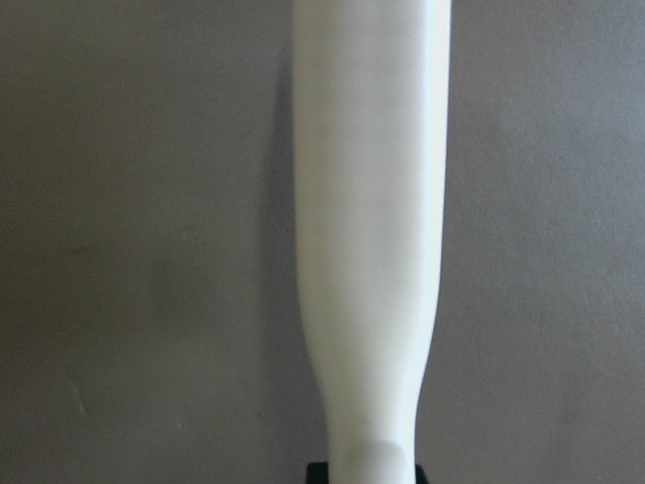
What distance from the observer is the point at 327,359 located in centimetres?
11.4

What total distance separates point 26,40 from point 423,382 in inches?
9.41

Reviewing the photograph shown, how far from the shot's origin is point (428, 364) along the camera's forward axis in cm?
22.1

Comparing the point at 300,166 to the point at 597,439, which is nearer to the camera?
the point at 300,166

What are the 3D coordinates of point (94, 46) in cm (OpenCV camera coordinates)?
(-10.3, -8.7, 20.8)

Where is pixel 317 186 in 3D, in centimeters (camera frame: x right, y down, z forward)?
(-0.1, -1.3, 11.2)

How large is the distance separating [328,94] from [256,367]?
0.146m

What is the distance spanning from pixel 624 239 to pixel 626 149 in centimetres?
4.3

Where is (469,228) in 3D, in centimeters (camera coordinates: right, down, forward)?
(6.9, -0.6, 22.0)

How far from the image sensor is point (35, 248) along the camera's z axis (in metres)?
0.210

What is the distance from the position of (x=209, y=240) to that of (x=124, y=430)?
9.6 cm

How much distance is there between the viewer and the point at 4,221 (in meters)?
0.209

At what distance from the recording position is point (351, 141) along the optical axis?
0.108 m

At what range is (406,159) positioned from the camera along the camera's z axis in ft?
0.358

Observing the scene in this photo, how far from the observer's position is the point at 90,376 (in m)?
0.213

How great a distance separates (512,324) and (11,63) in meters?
0.259

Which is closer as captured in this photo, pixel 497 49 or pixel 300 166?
pixel 300 166

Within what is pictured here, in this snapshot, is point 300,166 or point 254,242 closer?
point 300,166

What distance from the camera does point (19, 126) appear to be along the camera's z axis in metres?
0.208

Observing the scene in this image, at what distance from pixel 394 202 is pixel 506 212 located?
0.132 meters

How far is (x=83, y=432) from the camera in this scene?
0.700 feet
